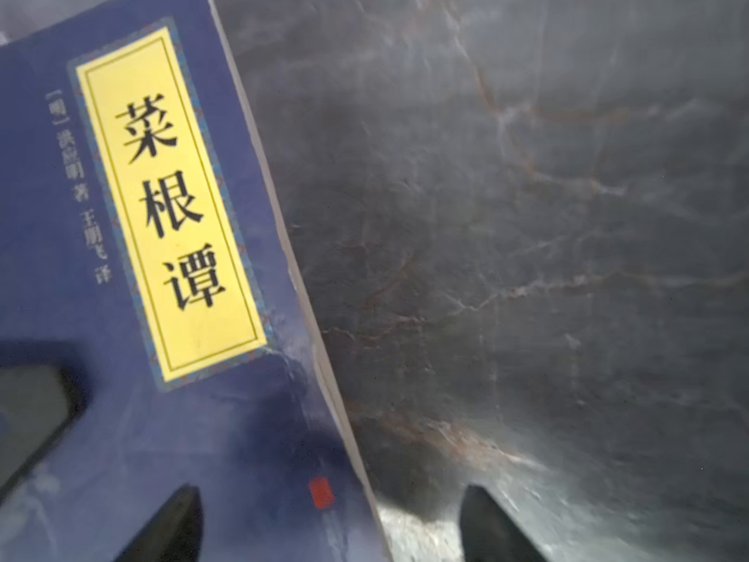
From the camera's view, if a tape measure were pulled out from the navy book to reach the gripper, which way would it extend, left or right?
[1] right [2] left
[1]
If each half of the frame held a separate inventory, which half's inventory, right or left, would be missing the navy book?
[1] right [2] left
[1]
